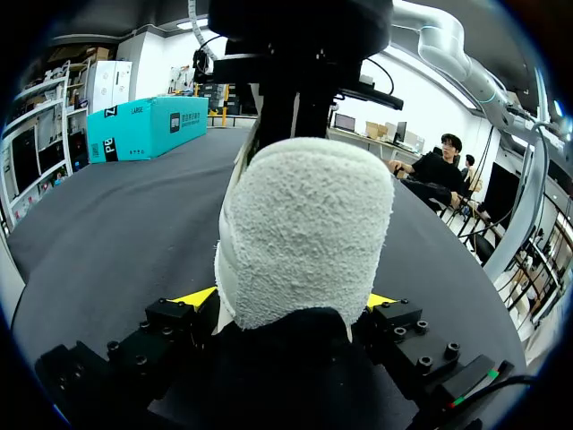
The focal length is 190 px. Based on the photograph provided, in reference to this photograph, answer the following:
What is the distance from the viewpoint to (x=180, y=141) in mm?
481

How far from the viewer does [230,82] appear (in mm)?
90

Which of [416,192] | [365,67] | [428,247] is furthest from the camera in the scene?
[365,67]

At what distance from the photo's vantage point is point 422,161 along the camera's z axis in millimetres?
1376

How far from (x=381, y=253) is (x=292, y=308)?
170 mm

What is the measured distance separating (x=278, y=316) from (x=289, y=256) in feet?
0.08

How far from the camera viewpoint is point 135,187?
0.24 metres

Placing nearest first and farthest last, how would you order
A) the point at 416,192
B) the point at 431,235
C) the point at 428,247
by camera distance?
the point at 428,247
the point at 431,235
the point at 416,192

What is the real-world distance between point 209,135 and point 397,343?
0.77 m

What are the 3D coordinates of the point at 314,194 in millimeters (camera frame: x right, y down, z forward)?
(9, -8, 57)

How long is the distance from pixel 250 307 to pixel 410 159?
12.414 ft

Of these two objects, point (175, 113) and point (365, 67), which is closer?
point (175, 113)

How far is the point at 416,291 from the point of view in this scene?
0.15m

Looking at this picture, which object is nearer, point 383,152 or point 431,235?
point 431,235

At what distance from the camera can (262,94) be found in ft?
0.32

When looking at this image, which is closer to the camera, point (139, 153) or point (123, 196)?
point (123, 196)

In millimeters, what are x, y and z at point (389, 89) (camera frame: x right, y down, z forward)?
(1876, -2326, 2389)

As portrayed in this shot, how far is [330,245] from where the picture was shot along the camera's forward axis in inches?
2.38

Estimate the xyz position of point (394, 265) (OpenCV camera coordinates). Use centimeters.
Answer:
(12.1, 5.1, 18.0)

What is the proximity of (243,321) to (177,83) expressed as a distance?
12.815ft

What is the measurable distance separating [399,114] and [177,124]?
145.66 inches

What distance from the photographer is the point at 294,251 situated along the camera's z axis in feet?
0.20

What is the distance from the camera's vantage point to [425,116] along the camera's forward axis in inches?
102.47
